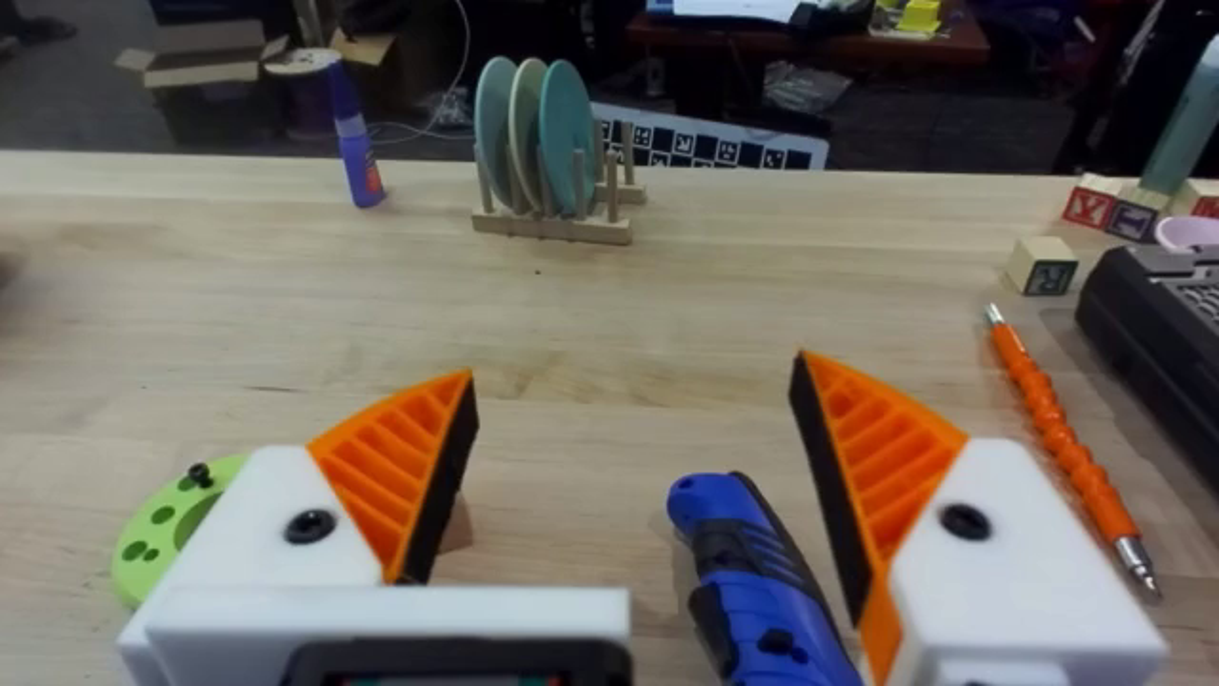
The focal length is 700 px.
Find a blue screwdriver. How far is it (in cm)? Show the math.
Location: (764, 591)
Edge pixels: (693, 617), (806, 565)
Size in the image = sqrt((806 - 693)^2 + (617 - 565)^2) = 124 px
Actual size ≈ 5.0 cm
Depth = focal length * actual size / size in the image = 700 * 5.0 / 124 = 28.2 cm
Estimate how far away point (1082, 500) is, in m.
0.348
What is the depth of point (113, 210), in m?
0.598
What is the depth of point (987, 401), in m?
0.406
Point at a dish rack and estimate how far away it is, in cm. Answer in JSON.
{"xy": [549, 162], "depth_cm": 50.6}
